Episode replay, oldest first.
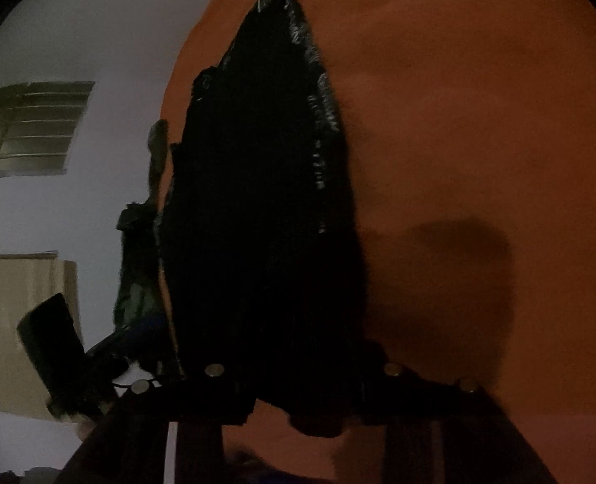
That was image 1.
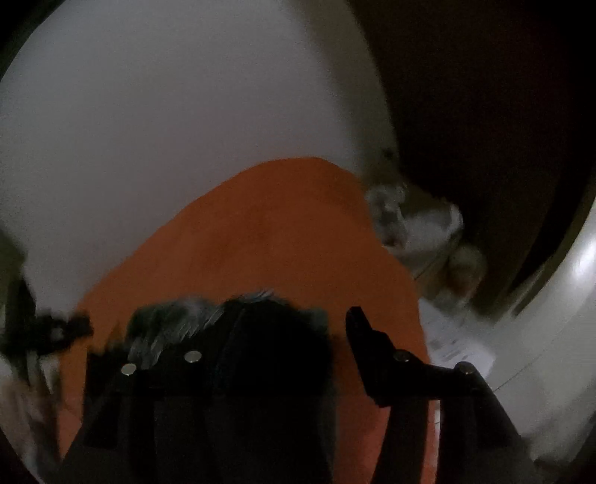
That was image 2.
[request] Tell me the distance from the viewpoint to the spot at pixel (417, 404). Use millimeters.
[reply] Maybe 57 mm.
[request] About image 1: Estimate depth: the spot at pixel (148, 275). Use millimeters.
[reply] 738 mm from the camera.
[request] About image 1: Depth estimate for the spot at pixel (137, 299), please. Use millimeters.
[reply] Around 695 mm.
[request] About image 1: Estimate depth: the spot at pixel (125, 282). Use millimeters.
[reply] About 747 mm.
